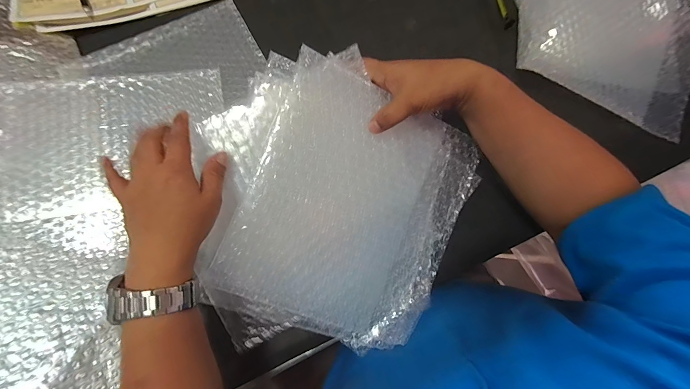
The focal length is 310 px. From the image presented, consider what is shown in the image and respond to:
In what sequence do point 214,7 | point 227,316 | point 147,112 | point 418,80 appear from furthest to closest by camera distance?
point 214,7 > point 147,112 > point 227,316 > point 418,80

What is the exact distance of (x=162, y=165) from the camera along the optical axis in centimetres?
27.9

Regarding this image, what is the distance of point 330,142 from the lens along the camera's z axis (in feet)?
1.048

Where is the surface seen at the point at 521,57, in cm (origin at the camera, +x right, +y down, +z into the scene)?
(23.5, -18.2, 41.2)

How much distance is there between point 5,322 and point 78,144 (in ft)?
0.660

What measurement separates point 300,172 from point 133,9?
39.0 centimetres

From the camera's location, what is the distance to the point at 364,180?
33.1 centimetres

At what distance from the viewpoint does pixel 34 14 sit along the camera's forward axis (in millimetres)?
435

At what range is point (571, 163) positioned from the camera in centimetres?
29.7

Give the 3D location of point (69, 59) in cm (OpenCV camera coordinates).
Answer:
(-38.1, -18.6, 42.9)

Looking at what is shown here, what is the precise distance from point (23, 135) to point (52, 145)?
0.036 m

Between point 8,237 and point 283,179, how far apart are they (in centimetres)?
31.4

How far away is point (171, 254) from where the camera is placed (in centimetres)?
25.6

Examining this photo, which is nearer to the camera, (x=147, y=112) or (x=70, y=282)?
(x=70, y=282)

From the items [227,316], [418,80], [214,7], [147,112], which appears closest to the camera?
[418,80]

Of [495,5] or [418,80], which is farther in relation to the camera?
[495,5]

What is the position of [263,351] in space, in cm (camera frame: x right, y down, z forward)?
(-9.3, 17.9, 35.4)

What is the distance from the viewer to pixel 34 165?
0.363 m

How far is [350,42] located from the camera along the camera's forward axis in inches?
17.86

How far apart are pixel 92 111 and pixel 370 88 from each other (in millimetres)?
345

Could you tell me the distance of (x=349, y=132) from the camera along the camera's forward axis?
32.3cm

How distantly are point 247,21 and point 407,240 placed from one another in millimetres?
380

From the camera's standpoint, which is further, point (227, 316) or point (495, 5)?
point (495, 5)
